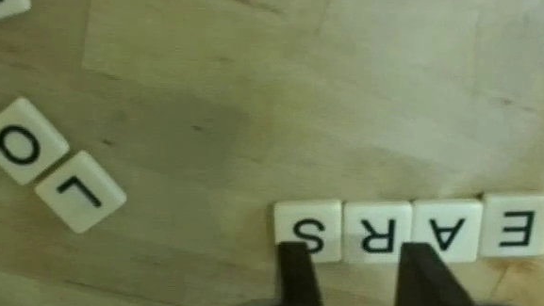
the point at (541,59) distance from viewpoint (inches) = 7.0
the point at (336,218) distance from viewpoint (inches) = 7.6
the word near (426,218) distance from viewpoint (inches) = 7.5
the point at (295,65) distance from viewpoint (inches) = 7.0
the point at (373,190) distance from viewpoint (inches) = 7.6
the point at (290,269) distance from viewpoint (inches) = 5.9
